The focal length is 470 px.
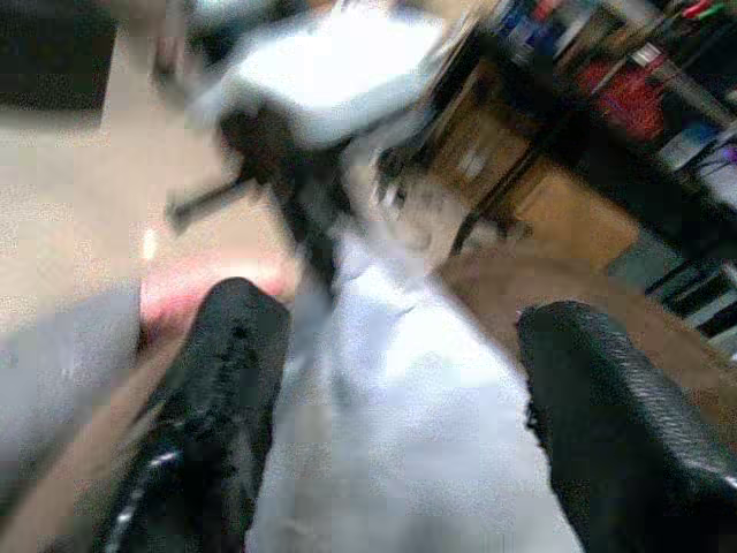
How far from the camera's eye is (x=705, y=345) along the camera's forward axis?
1.875 feet

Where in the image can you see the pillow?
(403, 438)

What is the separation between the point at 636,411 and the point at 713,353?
0.633m

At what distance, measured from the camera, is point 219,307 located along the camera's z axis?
0.267 feet

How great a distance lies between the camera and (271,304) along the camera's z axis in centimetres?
9.4

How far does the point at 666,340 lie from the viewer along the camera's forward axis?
0.575 metres

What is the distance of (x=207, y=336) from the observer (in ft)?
0.236

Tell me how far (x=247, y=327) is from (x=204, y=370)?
0.014m

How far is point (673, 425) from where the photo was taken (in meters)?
0.060

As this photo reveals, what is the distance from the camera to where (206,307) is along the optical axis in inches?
3.25

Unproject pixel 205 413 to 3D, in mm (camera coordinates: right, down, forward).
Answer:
(-21, 18, 60)

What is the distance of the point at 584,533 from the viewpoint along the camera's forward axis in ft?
0.239

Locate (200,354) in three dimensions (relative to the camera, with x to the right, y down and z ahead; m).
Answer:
(-0.024, 0.012, 0.068)
